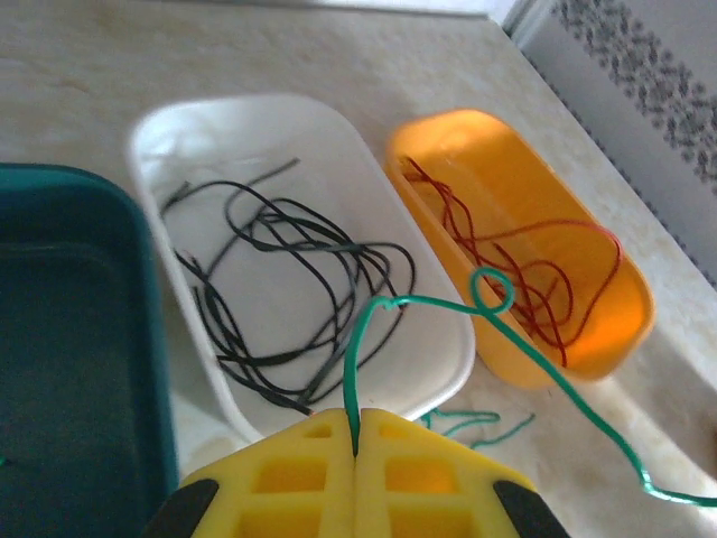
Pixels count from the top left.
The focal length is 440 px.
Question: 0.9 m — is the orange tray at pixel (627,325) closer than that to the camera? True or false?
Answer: true

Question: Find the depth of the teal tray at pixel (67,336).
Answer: 0.254 m

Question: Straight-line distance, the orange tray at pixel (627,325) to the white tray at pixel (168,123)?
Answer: 0.381 m

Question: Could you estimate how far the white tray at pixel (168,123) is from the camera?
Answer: 0.289 m

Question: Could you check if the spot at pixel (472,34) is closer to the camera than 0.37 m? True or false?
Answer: false

